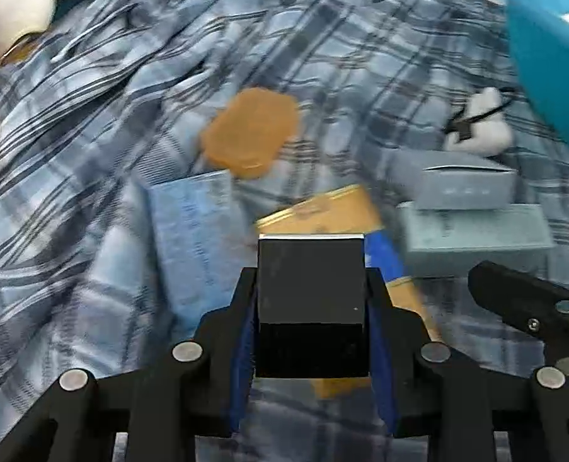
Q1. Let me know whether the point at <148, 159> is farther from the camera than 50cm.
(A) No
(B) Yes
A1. (A)

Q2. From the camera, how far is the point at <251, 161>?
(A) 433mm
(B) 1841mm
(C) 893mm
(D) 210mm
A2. (D)

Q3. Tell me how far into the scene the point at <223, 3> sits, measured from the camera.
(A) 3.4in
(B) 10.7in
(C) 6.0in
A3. (B)

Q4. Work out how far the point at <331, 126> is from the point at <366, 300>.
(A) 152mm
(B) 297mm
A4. (A)

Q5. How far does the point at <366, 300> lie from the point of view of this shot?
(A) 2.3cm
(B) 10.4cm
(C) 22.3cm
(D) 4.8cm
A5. (B)

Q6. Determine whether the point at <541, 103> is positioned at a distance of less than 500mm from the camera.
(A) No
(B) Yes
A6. (B)

